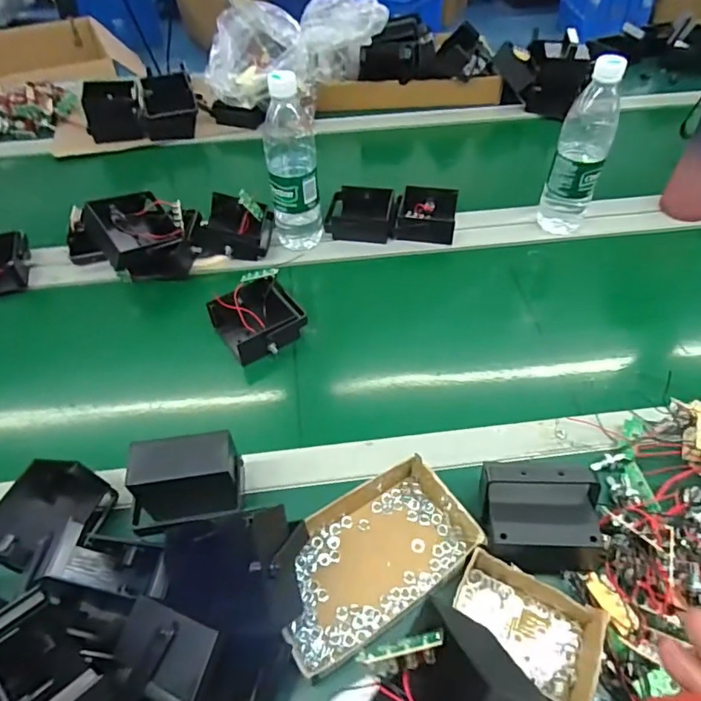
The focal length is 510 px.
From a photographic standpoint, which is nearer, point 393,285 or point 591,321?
point 393,285

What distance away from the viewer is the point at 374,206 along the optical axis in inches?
29.33

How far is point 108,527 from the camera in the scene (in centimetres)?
48.0

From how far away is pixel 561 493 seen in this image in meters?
0.459

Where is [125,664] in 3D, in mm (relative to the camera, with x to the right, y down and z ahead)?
(-147, 206, 337)

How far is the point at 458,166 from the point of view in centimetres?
108.1

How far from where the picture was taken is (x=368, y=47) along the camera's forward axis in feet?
3.096

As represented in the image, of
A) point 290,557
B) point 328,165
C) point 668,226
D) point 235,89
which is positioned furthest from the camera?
point 328,165

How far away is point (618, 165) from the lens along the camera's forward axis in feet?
4.213

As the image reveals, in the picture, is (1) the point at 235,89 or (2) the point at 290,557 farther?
(1) the point at 235,89

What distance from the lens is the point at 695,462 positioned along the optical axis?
489 mm

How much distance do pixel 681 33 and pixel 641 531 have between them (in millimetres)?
1130

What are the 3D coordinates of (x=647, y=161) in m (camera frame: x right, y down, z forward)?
(0.719, -0.457, 1.242)

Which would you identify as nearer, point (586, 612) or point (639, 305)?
point (586, 612)

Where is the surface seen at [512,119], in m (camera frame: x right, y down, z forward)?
(0.320, -0.458, 1.017)

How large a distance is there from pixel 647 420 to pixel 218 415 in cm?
66.9

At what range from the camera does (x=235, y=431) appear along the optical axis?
921mm

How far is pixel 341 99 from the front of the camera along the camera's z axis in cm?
97.0

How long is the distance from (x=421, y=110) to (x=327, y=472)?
792mm

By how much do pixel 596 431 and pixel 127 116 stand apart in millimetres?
956

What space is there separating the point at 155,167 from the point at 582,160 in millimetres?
753

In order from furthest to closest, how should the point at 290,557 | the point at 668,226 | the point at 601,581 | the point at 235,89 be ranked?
the point at 235,89
the point at 668,226
the point at 601,581
the point at 290,557

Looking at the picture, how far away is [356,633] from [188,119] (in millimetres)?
890
